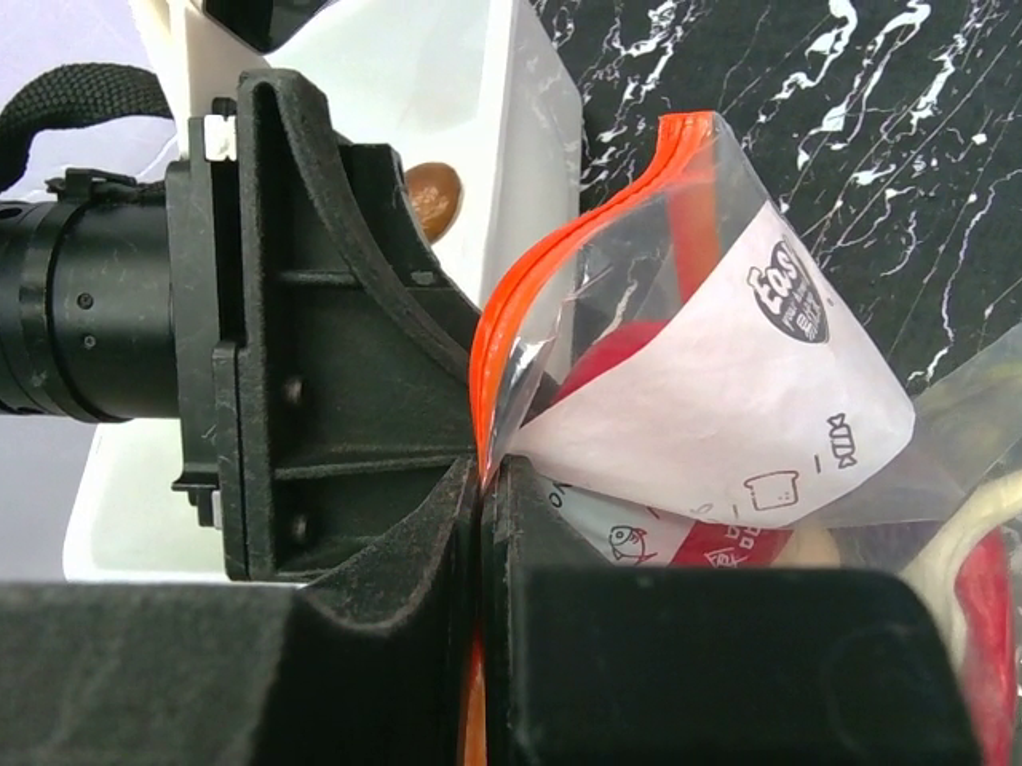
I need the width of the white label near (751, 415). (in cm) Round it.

~6 cm

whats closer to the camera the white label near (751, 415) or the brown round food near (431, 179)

the white label

